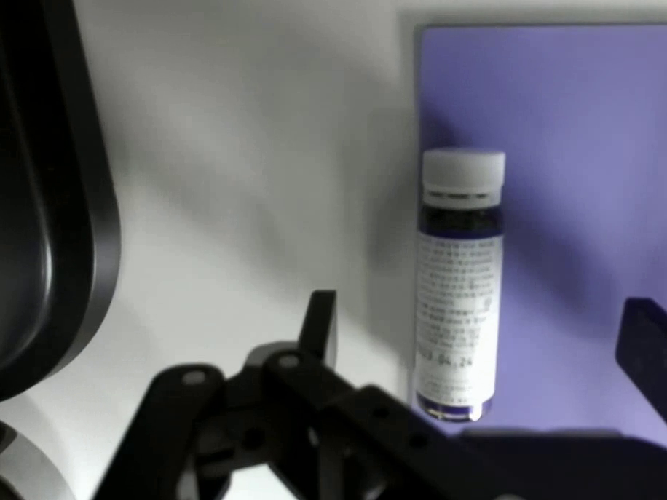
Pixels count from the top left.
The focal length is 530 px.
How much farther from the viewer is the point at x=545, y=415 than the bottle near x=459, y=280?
36 millimetres
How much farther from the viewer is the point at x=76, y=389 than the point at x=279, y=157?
38 millimetres
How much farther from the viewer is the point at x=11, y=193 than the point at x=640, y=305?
22 millimetres
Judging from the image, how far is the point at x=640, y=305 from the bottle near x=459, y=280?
54 millimetres
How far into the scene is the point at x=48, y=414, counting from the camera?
209 millimetres
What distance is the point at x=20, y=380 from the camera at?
193 millimetres
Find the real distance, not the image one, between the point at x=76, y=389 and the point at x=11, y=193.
78 millimetres
